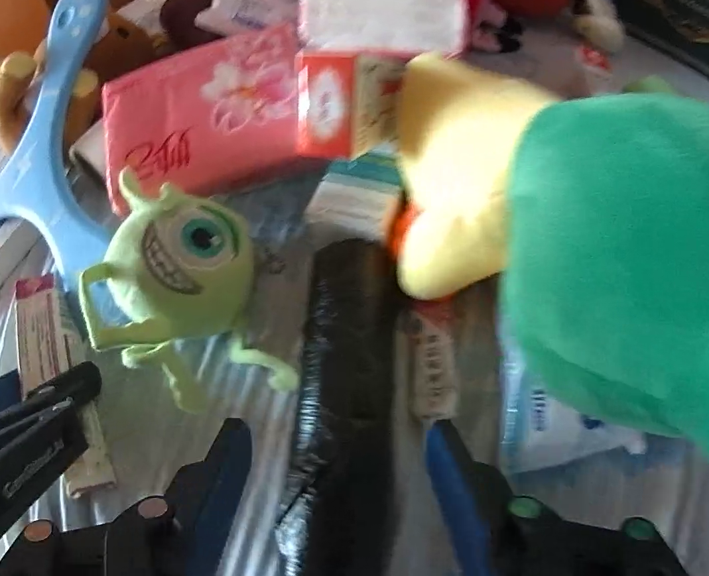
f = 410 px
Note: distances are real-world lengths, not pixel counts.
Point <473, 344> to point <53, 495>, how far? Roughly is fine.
As the crow flies, point <473, 344> to point <53, 495> is 22 cm.
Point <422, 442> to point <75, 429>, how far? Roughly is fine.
As the crow flies, point <422, 442> to point <75, 429> is 13 cm.
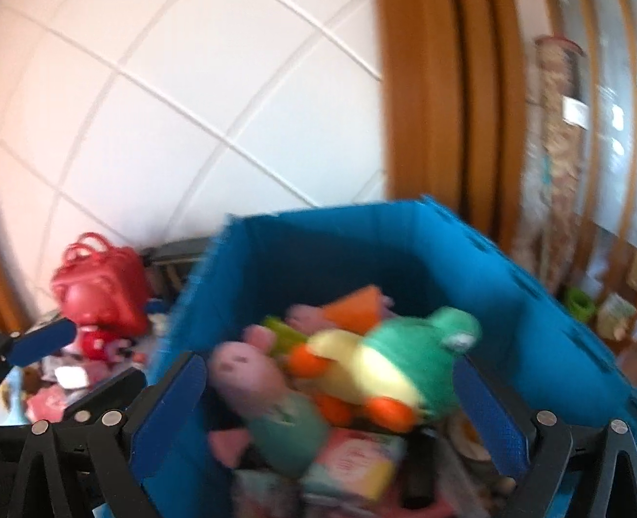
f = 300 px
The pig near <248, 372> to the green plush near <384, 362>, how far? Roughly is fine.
As the crow flies, the pig near <248, 372> to the green plush near <384, 362> is 12 cm.
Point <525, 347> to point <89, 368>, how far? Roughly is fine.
As the crow flies, point <525, 347> to point <89, 368> is 79 cm.
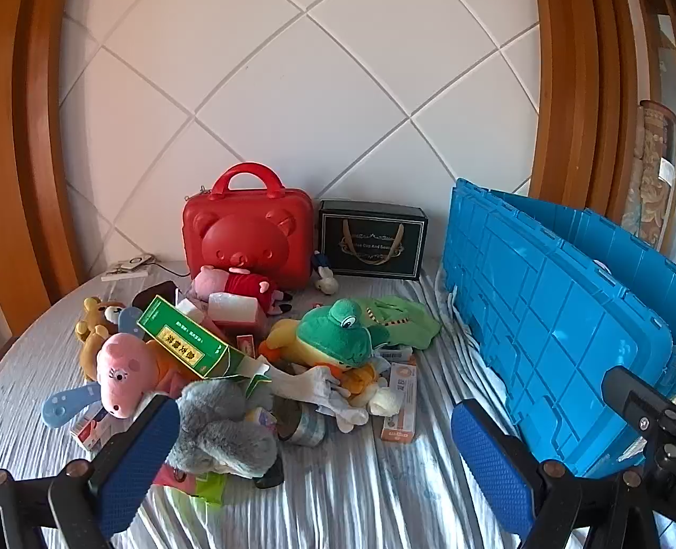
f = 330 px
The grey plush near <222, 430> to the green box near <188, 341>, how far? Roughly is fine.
As the crow flies, the grey plush near <222, 430> to the green box near <188, 341> is 13 cm.
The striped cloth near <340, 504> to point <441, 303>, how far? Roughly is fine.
As the crow flies, the striped cloth near <340, 504> to point <441, 303> is 51 cm.
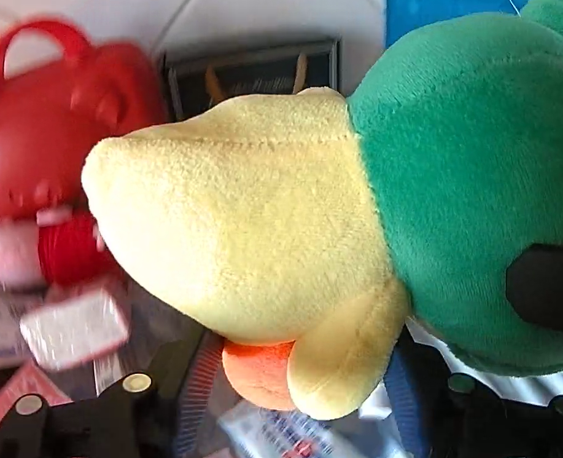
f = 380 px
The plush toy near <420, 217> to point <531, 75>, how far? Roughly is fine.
As the crow flies, the plush toy near <420, 217> to point <531, 75> is 4 cm.
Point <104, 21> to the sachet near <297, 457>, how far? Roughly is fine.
As the crow flies, point <104, 21> to the sachet near <297, 457> is 64 cm.
